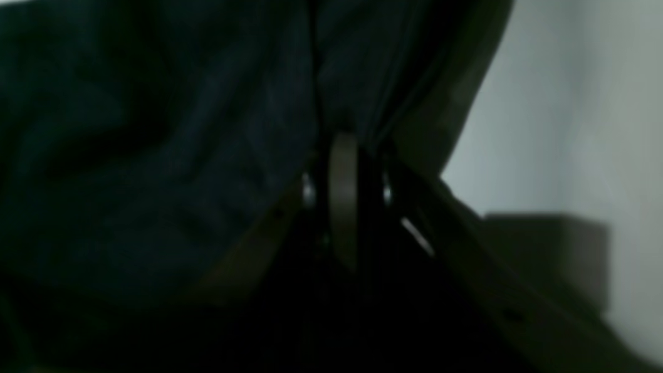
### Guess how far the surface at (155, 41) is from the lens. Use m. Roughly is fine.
Approximately 0.17m.

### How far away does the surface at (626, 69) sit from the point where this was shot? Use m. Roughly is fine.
Approximately 0.13m.

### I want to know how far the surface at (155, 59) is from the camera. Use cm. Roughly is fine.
Approximately 17cm.

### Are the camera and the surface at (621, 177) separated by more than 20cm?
No.

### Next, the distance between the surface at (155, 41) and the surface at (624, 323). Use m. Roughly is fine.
Approximately 0.24m.

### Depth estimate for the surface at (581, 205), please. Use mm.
Approximately 133mm.

